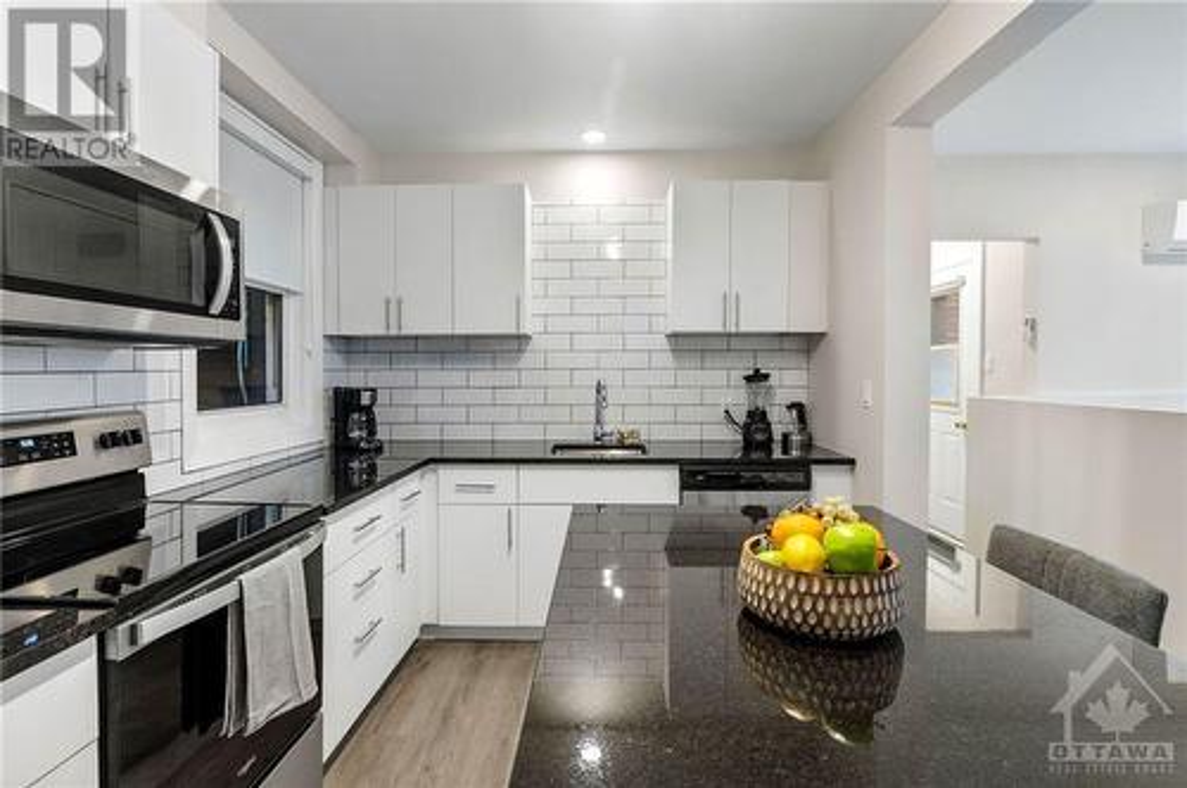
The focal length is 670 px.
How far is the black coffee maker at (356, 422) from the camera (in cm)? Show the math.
Opposite edges: (357, 386), (357, 451)
Actual size ~ 31.1 cm
Apparent size = 451 - 386 = 65 px
Depth = focal length * actual size / apparent size = 670 * 31.1 / 65 = 320.6 cm
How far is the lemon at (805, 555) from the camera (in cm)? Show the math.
Opposite edges: (779, 553), (824, 553)
Actual size ~ 6.6 cm
Apparent size = 824 - 779 = 45 px
Depth = focal length * actual size / apparent size = 670 * 6.6 / 45 = 98.3 cm
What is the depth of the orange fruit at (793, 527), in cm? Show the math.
Opposite edges: (769, 533), (823, 524)
Actual size ~ 8.5 cm
Apparent size = sqrt((823 - 769)**2 + (533 - 524)**2) = 55 px
Depth = focal length * actual size / apparent size = 670 * 8.5 / 55 = 103.5 cm
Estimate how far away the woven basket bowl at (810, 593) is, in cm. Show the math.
Opposite edges: (735, 578), (905, 601)
Actual size ~ 24.2 cm
Apparent size = sqrt((905 - 735)**2 + (601 - 578)**2) = 172 px
Depth = focal length * actual size / apparent size = 670 * 24.2 / 172 = 94.3 cm
